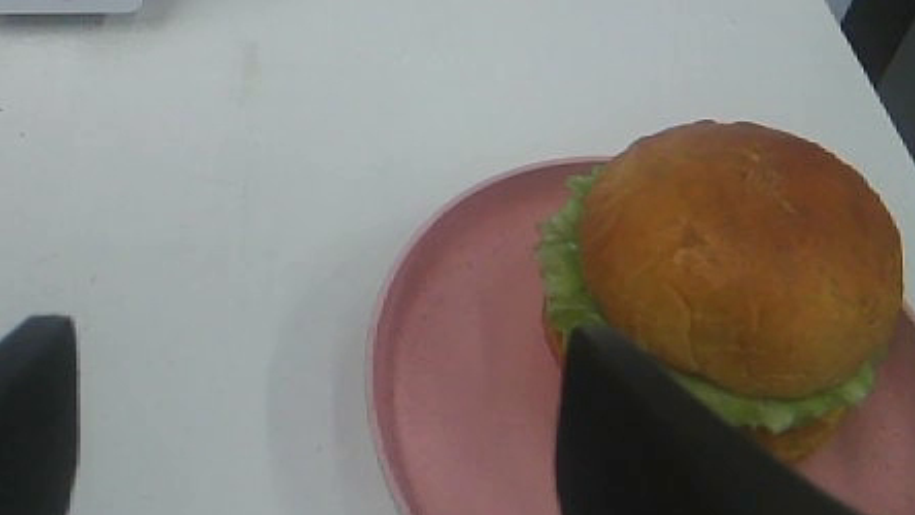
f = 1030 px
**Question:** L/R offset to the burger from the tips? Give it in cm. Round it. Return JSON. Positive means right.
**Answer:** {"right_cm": 12}

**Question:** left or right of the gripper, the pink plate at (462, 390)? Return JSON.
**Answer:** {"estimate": "right"}

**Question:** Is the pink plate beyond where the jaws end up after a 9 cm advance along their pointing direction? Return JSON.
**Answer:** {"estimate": true}

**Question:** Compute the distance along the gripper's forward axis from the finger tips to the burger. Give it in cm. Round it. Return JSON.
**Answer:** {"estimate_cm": 16}

